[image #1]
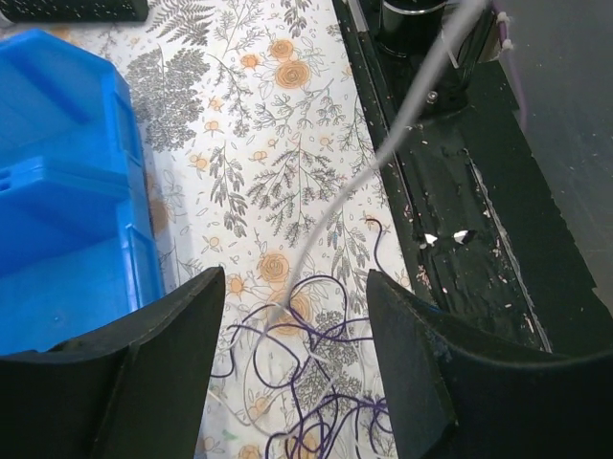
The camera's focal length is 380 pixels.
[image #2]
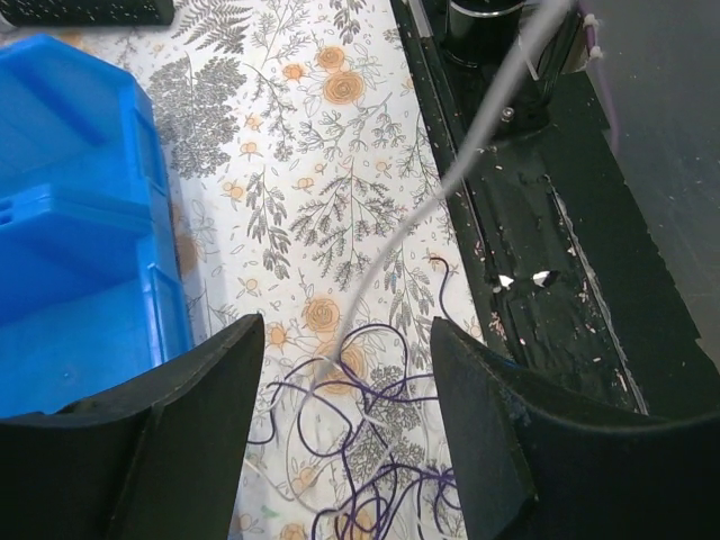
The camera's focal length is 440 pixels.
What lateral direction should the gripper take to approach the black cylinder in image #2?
right

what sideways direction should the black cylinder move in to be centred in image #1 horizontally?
left

